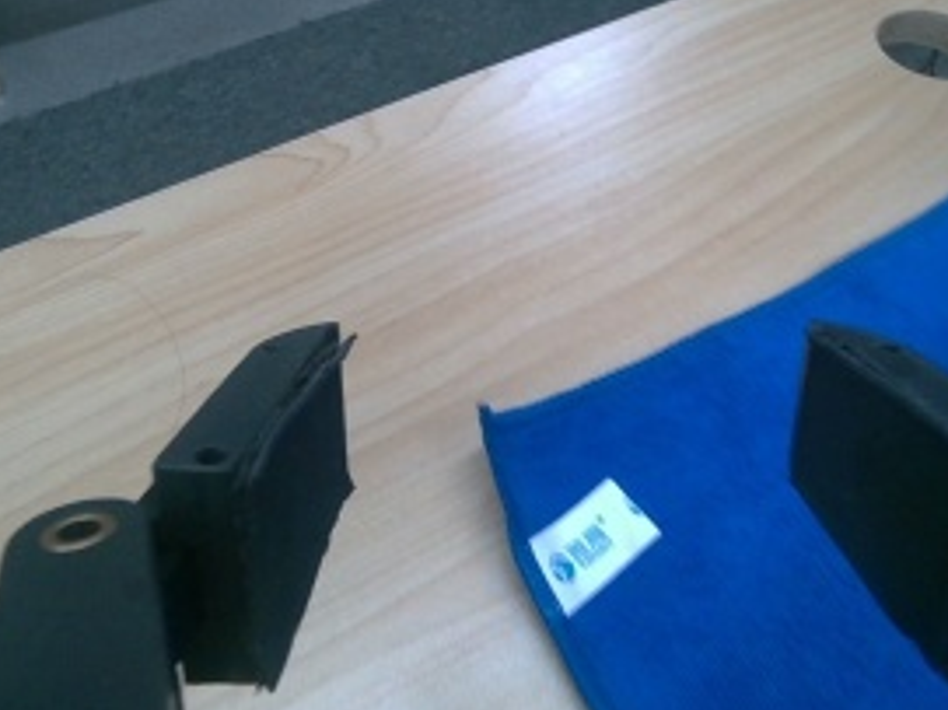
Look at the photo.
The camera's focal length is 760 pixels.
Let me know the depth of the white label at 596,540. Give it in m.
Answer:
About 0.205 meters.
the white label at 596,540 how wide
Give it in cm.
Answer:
About 2.0 centimeters.
